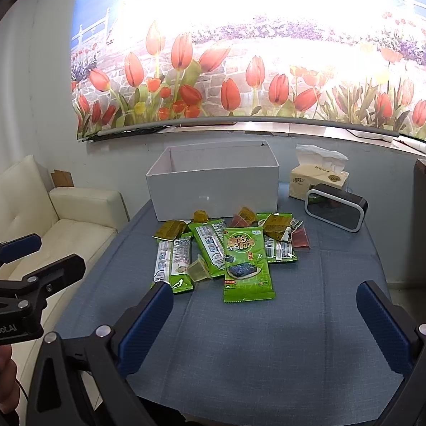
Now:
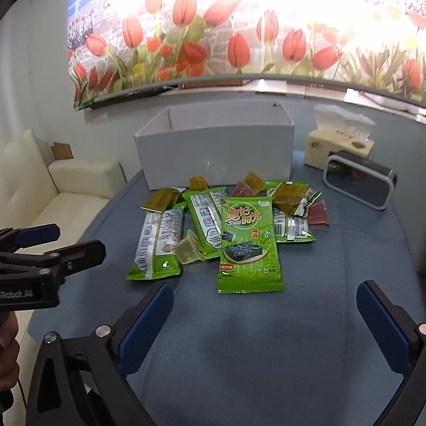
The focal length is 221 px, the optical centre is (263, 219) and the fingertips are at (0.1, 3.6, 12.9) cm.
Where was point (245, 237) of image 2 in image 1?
[243, 259]
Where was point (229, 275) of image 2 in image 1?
[232, 288]
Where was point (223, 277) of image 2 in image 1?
[227, 289]
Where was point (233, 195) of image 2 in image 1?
[231, 225]
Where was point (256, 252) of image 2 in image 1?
[252, 270]
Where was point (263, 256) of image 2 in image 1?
[257, 272]
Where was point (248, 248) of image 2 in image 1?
[246, 267]
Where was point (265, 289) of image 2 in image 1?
[260, 298]
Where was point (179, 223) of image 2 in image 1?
[188, 249]
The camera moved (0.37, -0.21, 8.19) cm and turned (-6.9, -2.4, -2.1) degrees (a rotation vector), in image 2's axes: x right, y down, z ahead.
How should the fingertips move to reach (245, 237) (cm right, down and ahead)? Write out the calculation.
Same point in image 1: (243, 259)
Lens distortion: small
Corrected for the turn = (243, 259) rotated by (6.9, 2.4, 2.1) degrees = (252, 231)
Disparity in x = 252 - 245 = 7 px, too small to triangulate
Estimated depth ≈ 27.8 cm
Right of the camera = (x - centre x) * depth / focal length = (245 - 263) * 27.8 / 221 = -2.3 cm
Down from the camera = (y - centre y) * depth / focal length = (237 - 219) * 27.8 / 221 = 2.3 cm
Offset = (right, down, depth) - fingertips = (-2.3, 2.3, 27.8) - (0.1, 3.6, 12.9) = (-2.4, -1.3, 14.9) cm
Between the fingers? no
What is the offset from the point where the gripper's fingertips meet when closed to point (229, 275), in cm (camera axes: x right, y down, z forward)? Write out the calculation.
Same point in image 1: (232, 288)
Lens distortion: too large to triangulate
Estimated depth ≈ 24.4 cm
Right of the camera ≈ -3.9 cm
Down from the camera ≈ 6.3 cm
Offset = (right, down, depth) - fingertips = (-3.9, 6.3, 24.4) - (0.1, 3.6, 12.9) = (-4.0, 2.7, 11.5) cm
Between the fingers? no
